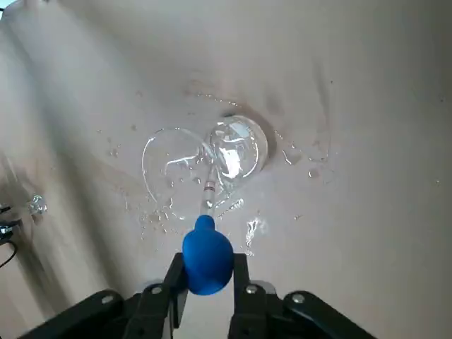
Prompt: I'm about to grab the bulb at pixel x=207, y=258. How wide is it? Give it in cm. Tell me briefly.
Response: The physical width of the bulb at pixel x=207, y=258 comes out to 2.6 cm.

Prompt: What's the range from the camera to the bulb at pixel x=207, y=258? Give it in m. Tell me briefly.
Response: The distance from the camera to the bulb at pixel x=207, y=258 is 0.135 m.

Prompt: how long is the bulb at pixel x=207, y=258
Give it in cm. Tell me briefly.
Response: Physically, the bulb at pixel x=207, y=258 is about 4.6 cm in length.

